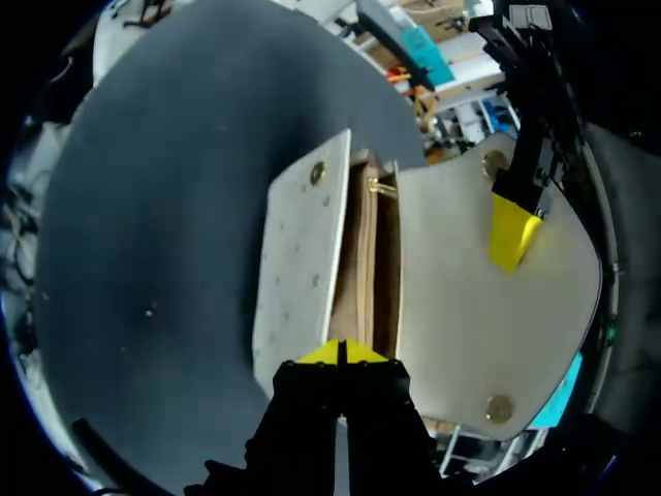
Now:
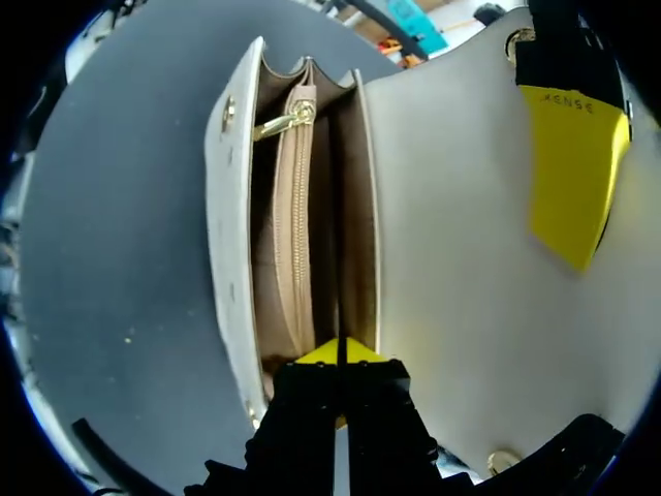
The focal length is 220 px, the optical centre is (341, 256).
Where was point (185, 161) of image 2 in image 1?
[223, 166]
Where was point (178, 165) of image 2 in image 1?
[217, 168]
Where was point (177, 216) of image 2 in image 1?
[212, 211]
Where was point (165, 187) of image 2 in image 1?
[204, 185]
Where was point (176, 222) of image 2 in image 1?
[210, 216]
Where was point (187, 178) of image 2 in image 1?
[224, 180]
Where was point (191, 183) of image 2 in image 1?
[227, 186]
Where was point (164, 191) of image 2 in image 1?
[203, 188]
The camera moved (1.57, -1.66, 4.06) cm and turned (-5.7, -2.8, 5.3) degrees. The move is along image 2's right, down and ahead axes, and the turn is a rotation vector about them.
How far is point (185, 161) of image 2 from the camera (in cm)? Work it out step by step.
Match in image 1: (223, 166)
Lens distortion: too large to triangulate
Estimated depth ≈ 14.1 cm
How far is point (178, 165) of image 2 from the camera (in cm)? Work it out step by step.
Match in image 1: (217, 168)
Lens distortion: too large to triangulate
Estimated depth ≈ 13.6 cm
